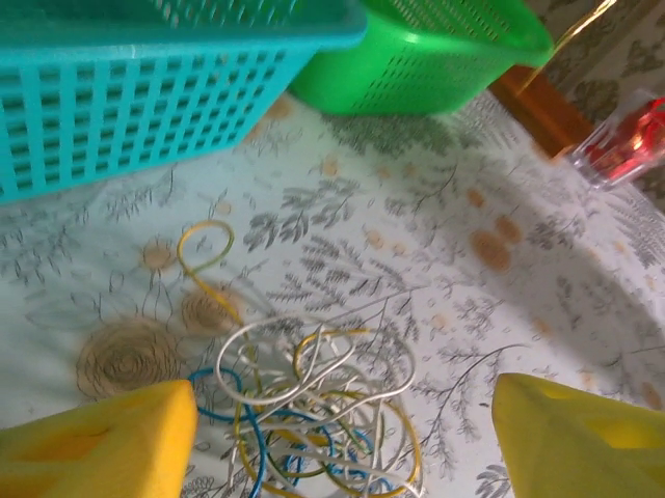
farther object (the surface at (x=475, y=351) | the surface at (x=391, y=206)): surface at (x=391, y=206)
depth to the surface at (x=268, y=467) (cm): 16.9
the surface at (x=559, y=173) range from camera (cm): 44.9
the surface at (x=210, y=440) camera distance (cm): 16.7
